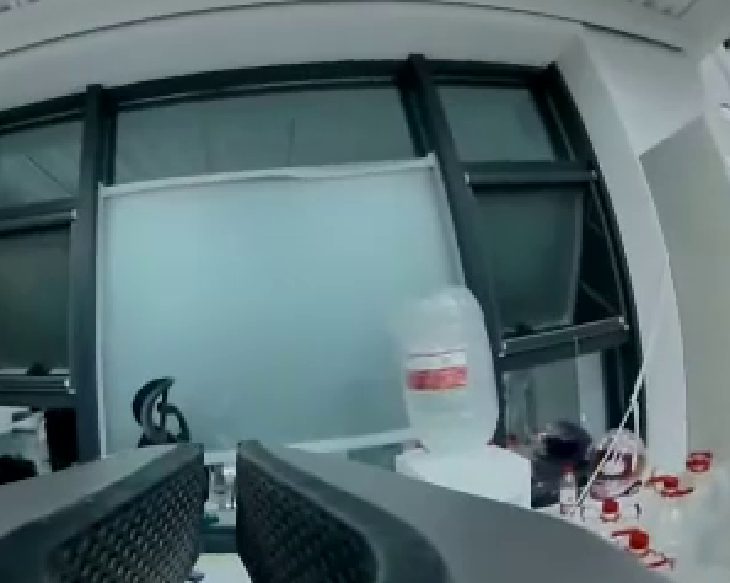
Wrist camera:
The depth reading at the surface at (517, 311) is 2.0 m.
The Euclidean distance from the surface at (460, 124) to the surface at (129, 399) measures 2.1 m.
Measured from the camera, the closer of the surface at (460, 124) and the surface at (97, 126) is the surface at (97, 126).
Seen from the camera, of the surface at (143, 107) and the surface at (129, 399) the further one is the surface at (143, 107).
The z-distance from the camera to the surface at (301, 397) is 1.5 m.
